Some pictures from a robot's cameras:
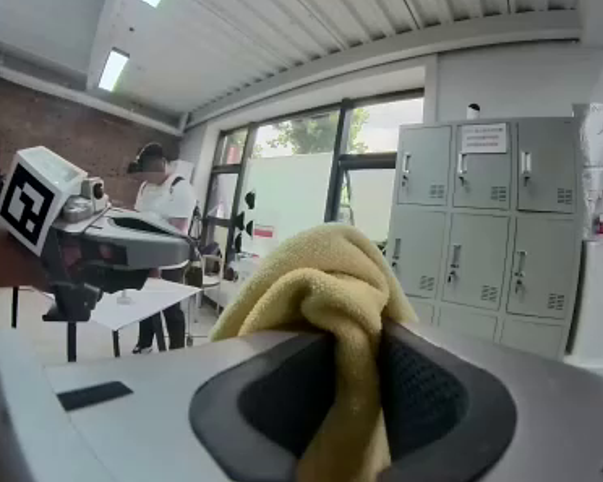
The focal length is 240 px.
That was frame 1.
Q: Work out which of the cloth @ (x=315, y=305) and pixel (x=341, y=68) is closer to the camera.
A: Looks like the cloth @ (x=315, y=305).
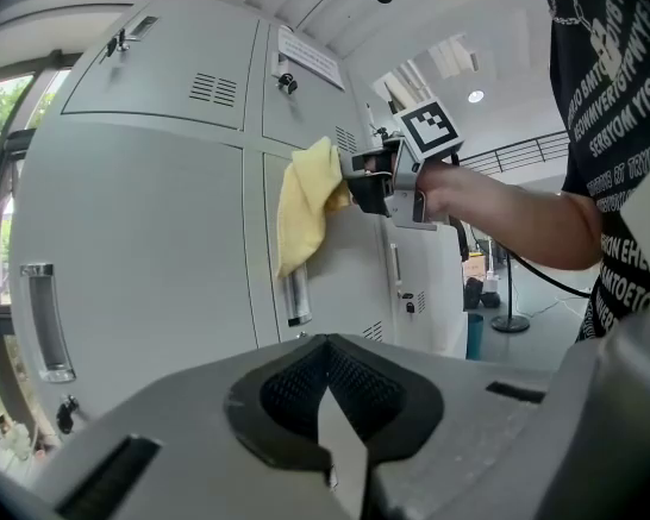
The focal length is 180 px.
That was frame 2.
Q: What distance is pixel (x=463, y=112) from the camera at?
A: Close to 12.3 ft.
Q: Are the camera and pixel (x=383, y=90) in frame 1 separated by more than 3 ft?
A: yes
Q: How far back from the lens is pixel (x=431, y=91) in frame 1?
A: The camera is 4.7 ft from pixel (x=431, y=91) in frame 1.
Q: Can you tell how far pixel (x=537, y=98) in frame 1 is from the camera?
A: About 3.1 ft.
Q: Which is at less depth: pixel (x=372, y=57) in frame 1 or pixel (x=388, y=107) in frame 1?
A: Going with pixel (x=372, y=57) in frame 1.
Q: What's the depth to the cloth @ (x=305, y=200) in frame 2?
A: Somewhere near 0.8 ft.
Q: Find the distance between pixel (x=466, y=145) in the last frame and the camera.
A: 14.2 ft.
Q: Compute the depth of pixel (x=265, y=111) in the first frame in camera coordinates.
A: Maybe 10.2 ft.
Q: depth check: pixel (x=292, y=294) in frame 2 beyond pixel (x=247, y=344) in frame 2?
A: yes
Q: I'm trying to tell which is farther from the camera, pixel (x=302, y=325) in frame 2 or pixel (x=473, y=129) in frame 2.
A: It would be pixel (x=473, y=129) in frame 2.
